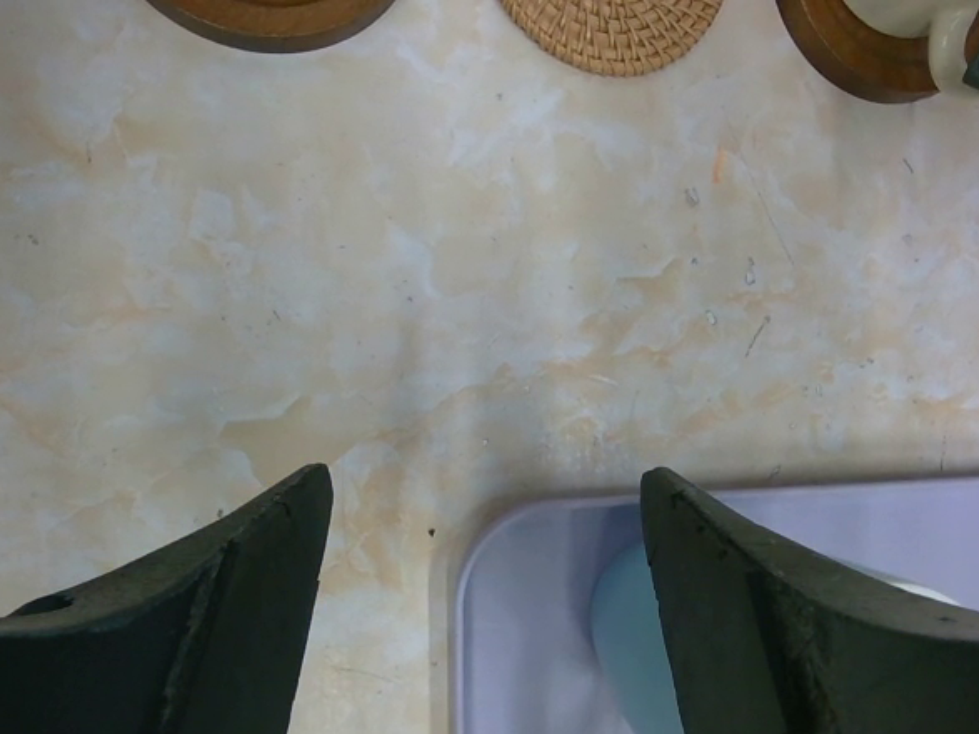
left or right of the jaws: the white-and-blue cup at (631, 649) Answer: right
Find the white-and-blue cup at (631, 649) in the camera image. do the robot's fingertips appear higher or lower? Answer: higher
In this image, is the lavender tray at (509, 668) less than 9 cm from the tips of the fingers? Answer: no
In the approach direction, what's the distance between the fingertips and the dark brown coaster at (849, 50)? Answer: 19.1 cm
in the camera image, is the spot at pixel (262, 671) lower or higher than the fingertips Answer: lower
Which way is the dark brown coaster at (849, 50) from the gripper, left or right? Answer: right
